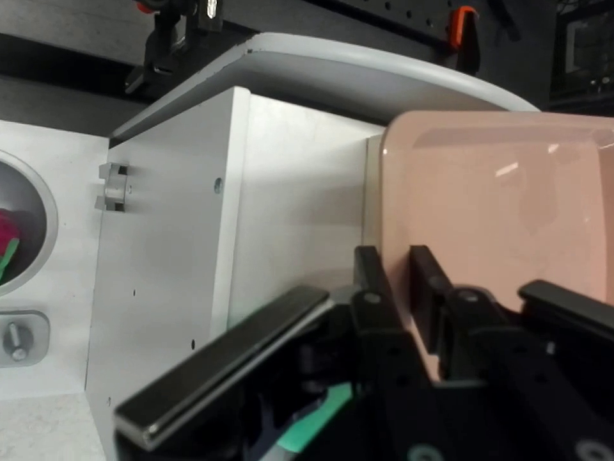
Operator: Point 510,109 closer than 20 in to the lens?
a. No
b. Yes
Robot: b
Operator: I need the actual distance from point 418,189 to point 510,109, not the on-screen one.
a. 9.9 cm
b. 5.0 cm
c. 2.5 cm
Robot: a
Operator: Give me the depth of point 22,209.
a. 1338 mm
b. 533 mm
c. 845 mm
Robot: b
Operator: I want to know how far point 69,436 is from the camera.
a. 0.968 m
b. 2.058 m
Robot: a
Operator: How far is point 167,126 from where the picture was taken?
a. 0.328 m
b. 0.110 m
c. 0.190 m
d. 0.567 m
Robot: a
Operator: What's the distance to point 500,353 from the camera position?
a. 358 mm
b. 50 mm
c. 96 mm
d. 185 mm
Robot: c
